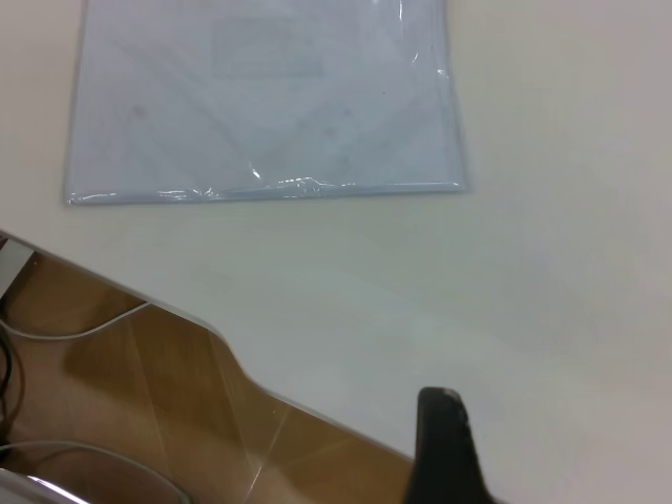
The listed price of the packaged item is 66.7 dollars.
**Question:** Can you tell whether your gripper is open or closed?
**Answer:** I can't tell for sure, because only one dark finger-like part is visible at the bottom of the view.

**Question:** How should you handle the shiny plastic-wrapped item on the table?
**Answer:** Grip an edge gently; the plastic is slippery.

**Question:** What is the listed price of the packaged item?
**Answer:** The listed price of the packaged item is 66.7 dollars.

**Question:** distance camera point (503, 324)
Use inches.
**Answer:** about 18.4 in

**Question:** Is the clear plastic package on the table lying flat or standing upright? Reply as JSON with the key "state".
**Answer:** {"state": "lying flat"}

